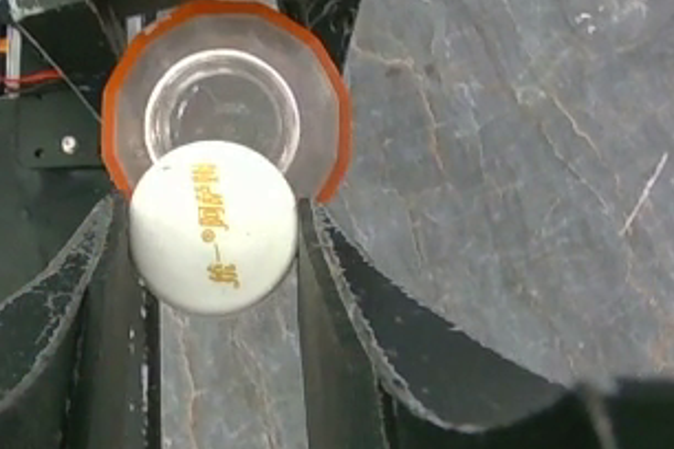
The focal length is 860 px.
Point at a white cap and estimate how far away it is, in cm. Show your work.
Position in the image: (212, 210)
Edge pixels: (213, 141), (213, 313)
Span in pixels = 313 - 141 = 172 px
True span ≈ 2.9 cm
Distance from the camera = focal length × true span / span in pixels = 860 × 2.9 / 172 = 14.5 cm
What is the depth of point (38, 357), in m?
0.083
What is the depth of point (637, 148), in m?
0.561
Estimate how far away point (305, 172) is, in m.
0.196
